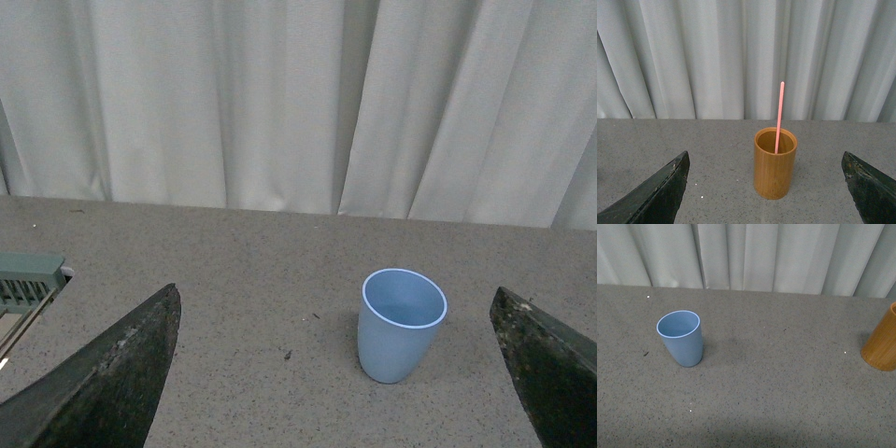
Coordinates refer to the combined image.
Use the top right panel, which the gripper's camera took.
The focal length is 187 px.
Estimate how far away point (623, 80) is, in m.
0.574
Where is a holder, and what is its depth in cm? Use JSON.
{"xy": [775, 170], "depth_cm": 34.0}
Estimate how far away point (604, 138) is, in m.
0.573
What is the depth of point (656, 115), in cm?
67.5
